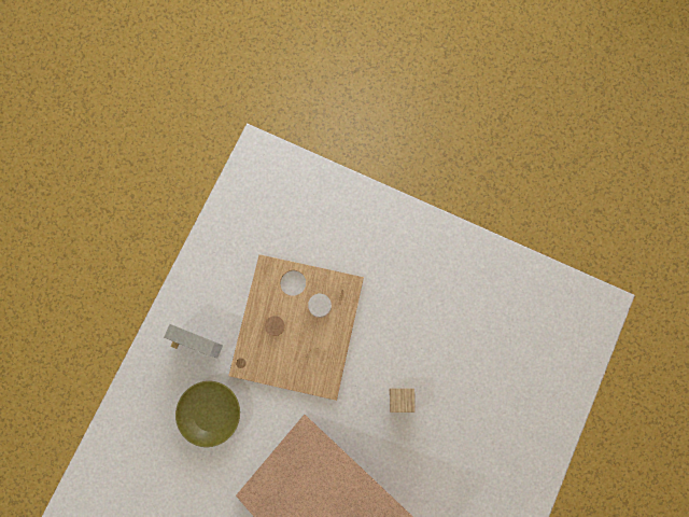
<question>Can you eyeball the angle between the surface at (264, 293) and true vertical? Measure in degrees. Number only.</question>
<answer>90</answer>
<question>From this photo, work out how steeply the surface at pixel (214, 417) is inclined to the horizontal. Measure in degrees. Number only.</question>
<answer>0</answer>
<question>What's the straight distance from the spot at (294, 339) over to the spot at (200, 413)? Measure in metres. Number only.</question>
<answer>0.184</answer>
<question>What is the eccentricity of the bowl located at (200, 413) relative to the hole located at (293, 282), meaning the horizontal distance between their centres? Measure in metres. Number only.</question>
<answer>0.241</answer>
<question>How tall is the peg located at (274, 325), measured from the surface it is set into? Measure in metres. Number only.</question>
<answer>0.006</answer>
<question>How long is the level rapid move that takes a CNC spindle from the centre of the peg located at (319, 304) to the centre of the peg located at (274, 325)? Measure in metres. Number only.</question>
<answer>0.078</answer>
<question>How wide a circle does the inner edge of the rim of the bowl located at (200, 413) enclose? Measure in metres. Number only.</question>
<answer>0.095</answer>
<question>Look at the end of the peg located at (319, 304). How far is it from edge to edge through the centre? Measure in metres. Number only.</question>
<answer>0.036</answer>
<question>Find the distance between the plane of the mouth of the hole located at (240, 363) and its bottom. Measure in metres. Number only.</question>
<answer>0.007</answer>
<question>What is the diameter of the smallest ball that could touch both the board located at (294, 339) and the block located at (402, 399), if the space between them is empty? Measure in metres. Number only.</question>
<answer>0.077</answer>
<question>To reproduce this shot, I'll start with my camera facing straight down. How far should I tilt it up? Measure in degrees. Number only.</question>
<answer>11</answer>
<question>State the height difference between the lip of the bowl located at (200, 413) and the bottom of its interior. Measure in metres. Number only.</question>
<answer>0.021</answer>
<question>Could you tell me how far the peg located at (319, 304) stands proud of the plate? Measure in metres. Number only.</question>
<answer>0.017</answer>
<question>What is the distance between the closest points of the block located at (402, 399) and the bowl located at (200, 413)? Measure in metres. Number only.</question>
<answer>0.230</answer>
